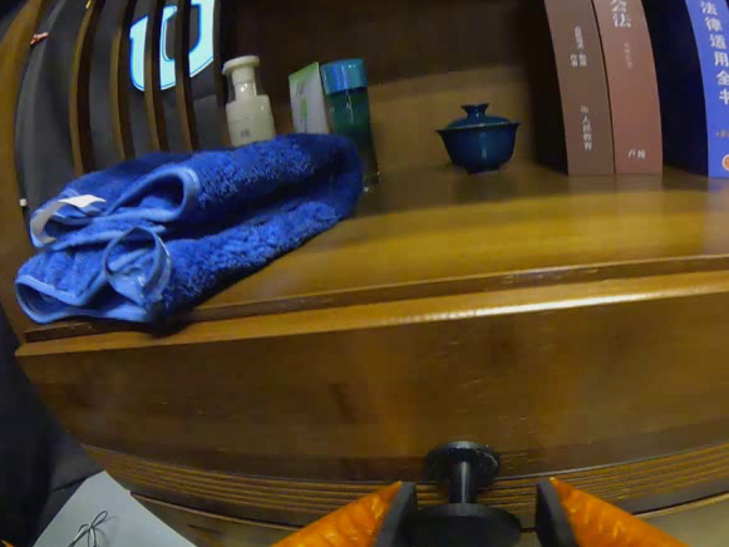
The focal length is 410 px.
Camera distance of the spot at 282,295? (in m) 0.135 m.
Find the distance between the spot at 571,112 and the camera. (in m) 0.247 m.
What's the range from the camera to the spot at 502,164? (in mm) 331 mm.
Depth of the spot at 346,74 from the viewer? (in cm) 31.9 cm.
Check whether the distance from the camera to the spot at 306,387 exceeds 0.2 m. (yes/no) No.
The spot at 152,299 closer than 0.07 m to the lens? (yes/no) No.
